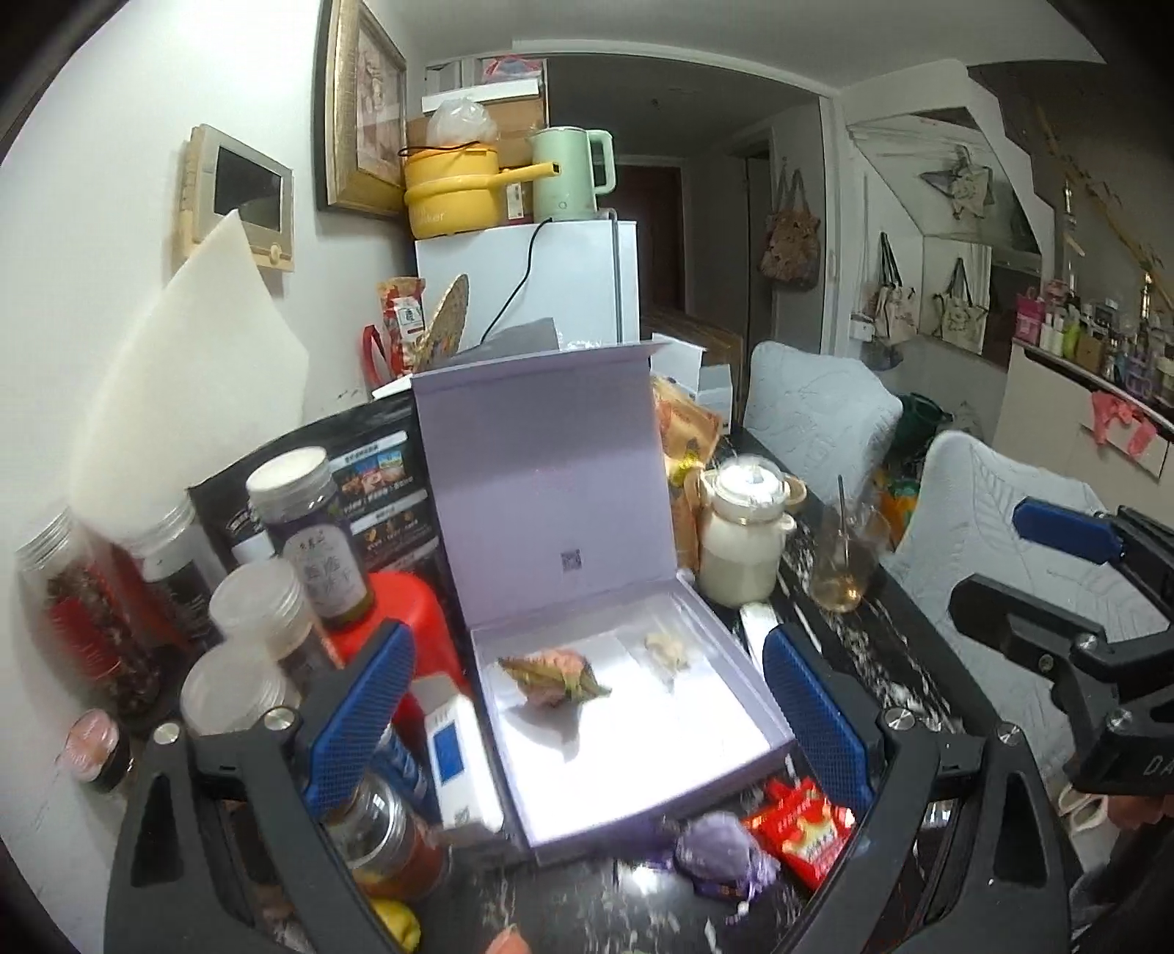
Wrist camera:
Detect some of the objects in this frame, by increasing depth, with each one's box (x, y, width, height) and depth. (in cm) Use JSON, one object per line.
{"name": "clear jar", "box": [210, 558, 133, 137], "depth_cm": 18.3}
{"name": "clear jar", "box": [324, 772, 125, 128], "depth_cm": 18.5}
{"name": "purple wrapped candy", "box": [675, 812, 104, 88], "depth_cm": 22.0}
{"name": "small white box", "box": [411, 673, 93, 173], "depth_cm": 22.3}
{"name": "clear jar", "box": [246, 447, 128, 182], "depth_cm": 22.4}
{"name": "red snack packet", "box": [743, 779, 112, 112], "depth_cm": 23.1}
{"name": "lavender cardboard box", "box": [413, 343, 380, 519], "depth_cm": 40.8}
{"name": "white ceramic jar", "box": [698, 455, 97, 153], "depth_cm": 43.0}
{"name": "glass cup", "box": [809, 502, 81, 111], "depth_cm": 43.3}
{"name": "red snack packet", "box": [378, 276, 48, 102], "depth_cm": 72.0}
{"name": "white covered chair", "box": [744, 341, 158, 161], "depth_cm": 73.3}
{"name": "yellow pot", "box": [404, 143, 154, 96], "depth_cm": 76.5}
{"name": "small white box", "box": [696, 365, 37, 69], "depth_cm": 85.5}
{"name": "green electric kettle", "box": [530, 126, 86, 95], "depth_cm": 85.8}

